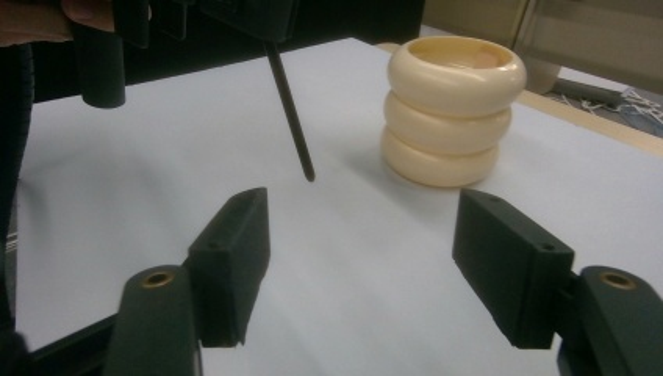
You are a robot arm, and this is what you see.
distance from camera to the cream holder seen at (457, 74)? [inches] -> roughly 9.0 inches
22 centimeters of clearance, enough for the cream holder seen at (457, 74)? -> yes
